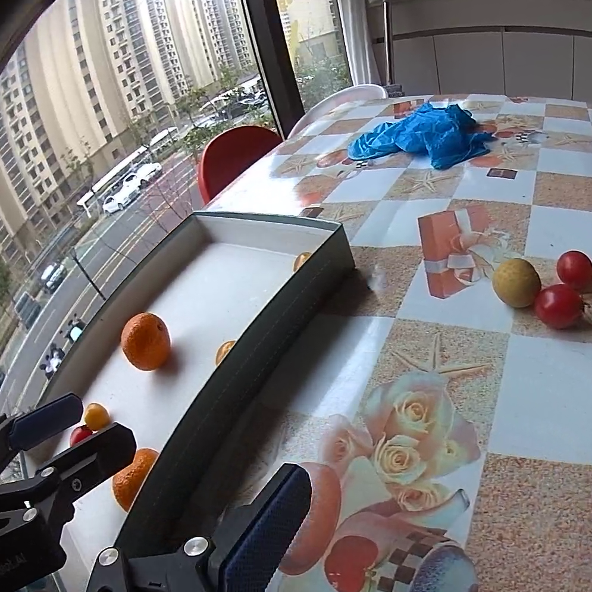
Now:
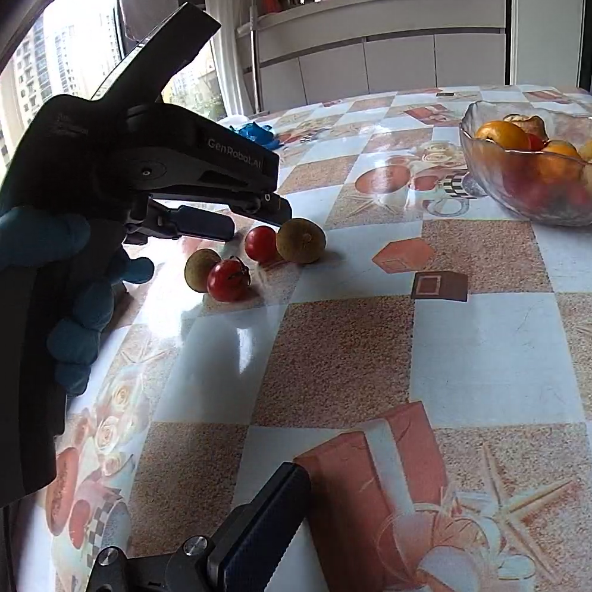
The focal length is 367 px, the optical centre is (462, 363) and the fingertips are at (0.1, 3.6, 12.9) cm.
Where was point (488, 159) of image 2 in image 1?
out of view
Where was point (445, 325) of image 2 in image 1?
out of view
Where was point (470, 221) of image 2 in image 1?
out of view
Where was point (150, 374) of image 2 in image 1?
[462, 391]
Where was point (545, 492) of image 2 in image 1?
out of view
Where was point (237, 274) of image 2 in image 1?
[576, 304]
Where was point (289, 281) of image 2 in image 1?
out of view
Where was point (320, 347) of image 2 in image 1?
out of view
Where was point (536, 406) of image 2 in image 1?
out of view
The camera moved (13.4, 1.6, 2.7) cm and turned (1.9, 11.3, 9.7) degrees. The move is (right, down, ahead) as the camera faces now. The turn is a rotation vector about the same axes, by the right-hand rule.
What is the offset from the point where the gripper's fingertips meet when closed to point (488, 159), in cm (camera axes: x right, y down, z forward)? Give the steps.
Same point in image 1: out of view, so can't triangulate
Depth by eye ≈ 17.2 cm
Right of the camera ≈ 1.4 cm
Down from the camera ≈ -10.7 cm
From the fingertips = (right, down, depth) - fingertips = (1.4, -10.7, 17.2) - (0.1, 3.6, 12.9) = (1.3, -14.3, 4.3) cm
Between the fingers? no
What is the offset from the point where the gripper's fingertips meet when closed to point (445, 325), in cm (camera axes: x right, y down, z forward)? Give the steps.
Same point in image 1: out of view, so can't triangulate
Depth by eye ≈ 15.3 cm
Right of the camera = (x - centre x) × depth / focal length = (445 - 462) × 15.3 / 367 = -0.7 cm
Down from the camera = (y - centre y) × depth / focal length = (325 - 363) × 15.3 / 367 = -1.6 cm
From the fingertips = (right, down, depth) - fingertips = (-0.7, -1.6, 15.3) - (0.1, 3.6, 12.9) = (-0.8, -5.2, 2.4) cm
Between the fingers? no
